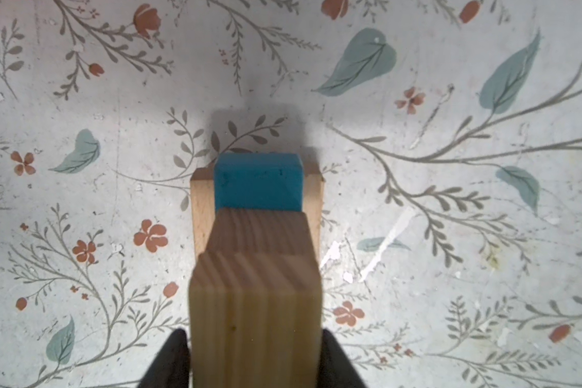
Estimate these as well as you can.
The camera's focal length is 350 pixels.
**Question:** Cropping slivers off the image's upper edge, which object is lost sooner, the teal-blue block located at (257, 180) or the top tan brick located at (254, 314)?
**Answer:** the teal-blue block

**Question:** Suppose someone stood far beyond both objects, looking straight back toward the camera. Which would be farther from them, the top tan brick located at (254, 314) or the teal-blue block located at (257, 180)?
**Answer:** the top tan brick

